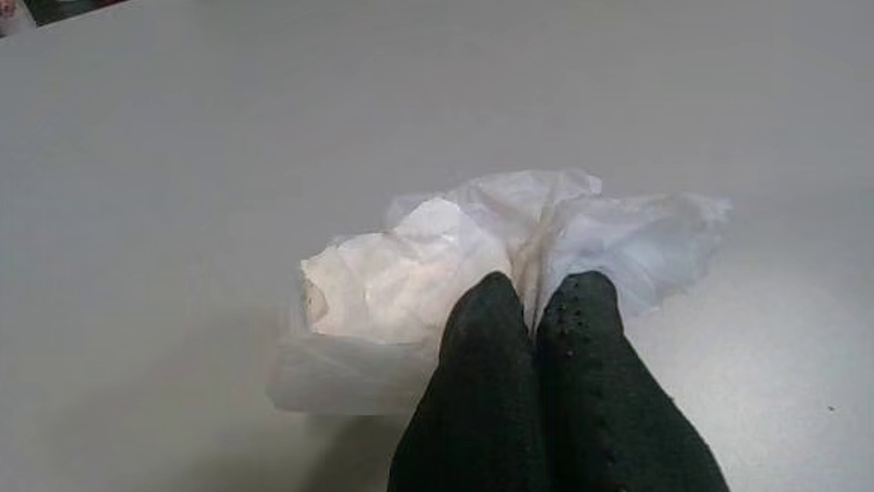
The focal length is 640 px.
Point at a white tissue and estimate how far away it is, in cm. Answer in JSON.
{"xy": [381, 292], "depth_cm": 12.2}
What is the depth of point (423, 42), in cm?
35.3
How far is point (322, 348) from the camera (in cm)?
12.1
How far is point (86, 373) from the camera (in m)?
0.184
